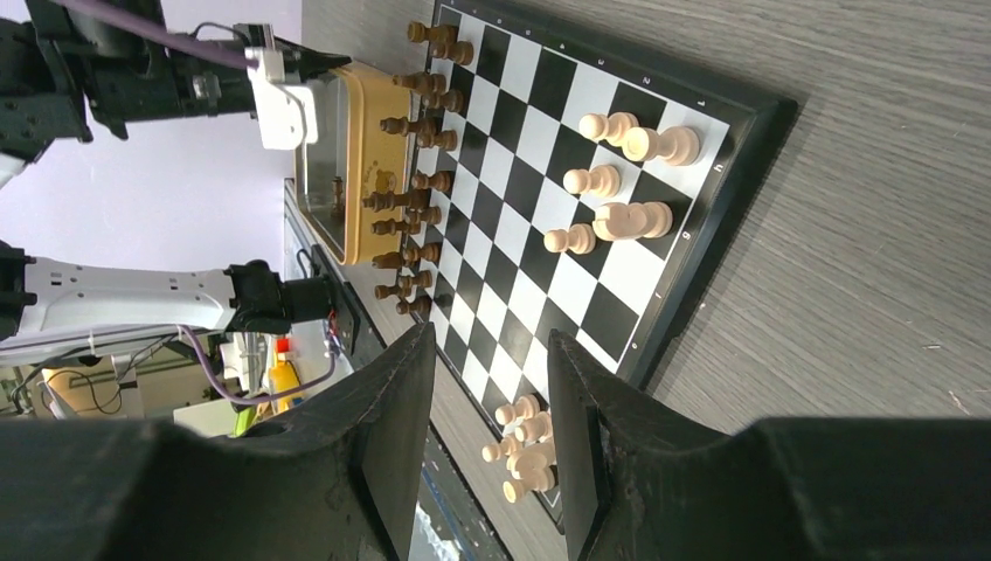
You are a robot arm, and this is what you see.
<question>Tell me whether the jaws would still fall short of the pawn located at (527, 403) once pushed 0.1 meters along their axis. Return a boolean.</question>
<answer>False</answer>
<question>Tell me whether the jaws would still fall short of the board located at (552, 73) once pushed 0.36 meters along their axis. Return a boolean.</question>
<answer>False</answer>
<question>what's the side-to-side gap from the fingers to the board located at (552, 73)
(in metres) Use a full sentence.</question>
<answer>The lateral shift required before the jaws line up with the board located at (552, 73) is 0.032 meters to the right.</answer>
<question>Lateral offset, tool tip to the pawn located at (527, 403) in metres? Use a full sentence.</question>
<answer>The side offset from the fingertips to the pawn located at (527, 403) works out to 0.022 meters to the right.</answer>
